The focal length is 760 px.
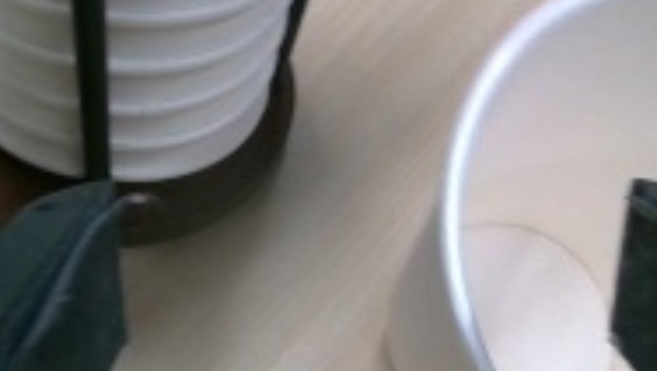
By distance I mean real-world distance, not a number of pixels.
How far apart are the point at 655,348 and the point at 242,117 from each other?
129 mm

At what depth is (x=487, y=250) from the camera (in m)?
0.218

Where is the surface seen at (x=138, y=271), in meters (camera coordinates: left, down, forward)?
(0.051, 0.023, 0.199)

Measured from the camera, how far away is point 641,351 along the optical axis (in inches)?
3.79

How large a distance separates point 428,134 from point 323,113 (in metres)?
0.035

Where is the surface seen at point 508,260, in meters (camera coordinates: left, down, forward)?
(-0.051, 0.021, 0.219)

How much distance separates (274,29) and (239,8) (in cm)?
3.0

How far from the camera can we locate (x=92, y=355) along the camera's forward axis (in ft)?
0.289

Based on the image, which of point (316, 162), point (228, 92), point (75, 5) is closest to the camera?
point (75, 5)

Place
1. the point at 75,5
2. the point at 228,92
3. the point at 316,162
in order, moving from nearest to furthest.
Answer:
the point at 75,5, the point at 228,92, the point at 316,162

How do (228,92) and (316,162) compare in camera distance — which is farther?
(316,162)

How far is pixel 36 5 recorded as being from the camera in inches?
5.68

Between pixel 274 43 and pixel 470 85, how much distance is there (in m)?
0.099

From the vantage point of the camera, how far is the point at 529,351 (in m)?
0.210

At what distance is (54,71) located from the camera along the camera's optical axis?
0.519 ft

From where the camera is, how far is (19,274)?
7.4cm

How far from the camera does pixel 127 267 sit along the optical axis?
199mm

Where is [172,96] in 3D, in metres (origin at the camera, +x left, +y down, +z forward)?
(0.035, -0.020, 0.171)

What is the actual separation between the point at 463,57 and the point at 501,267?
0.292 feet

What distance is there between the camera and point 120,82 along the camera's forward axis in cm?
16.2

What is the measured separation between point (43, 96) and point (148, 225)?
0.155 feet
